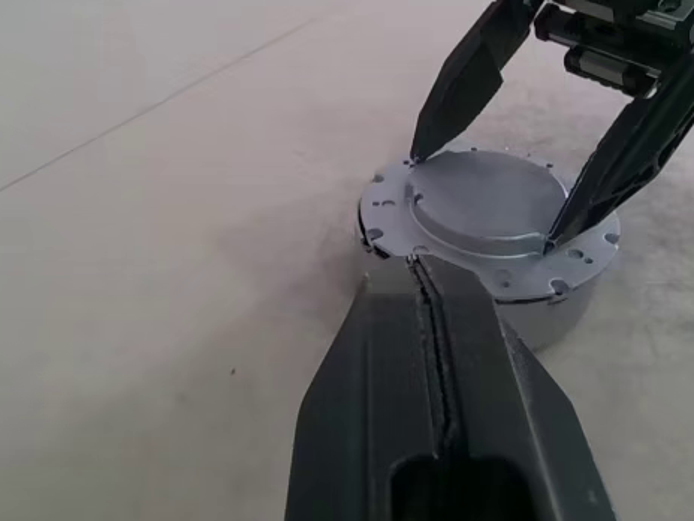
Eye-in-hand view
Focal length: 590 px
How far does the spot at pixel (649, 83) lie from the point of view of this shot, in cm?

19.1 centimetres

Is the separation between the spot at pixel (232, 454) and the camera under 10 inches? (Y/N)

Y

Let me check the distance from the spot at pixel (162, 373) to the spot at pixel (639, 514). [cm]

14.5 centimetres

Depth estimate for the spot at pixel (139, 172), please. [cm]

28.1 centimetres

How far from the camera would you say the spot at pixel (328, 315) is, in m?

0.213 metres

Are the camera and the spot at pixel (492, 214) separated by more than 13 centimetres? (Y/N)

Y

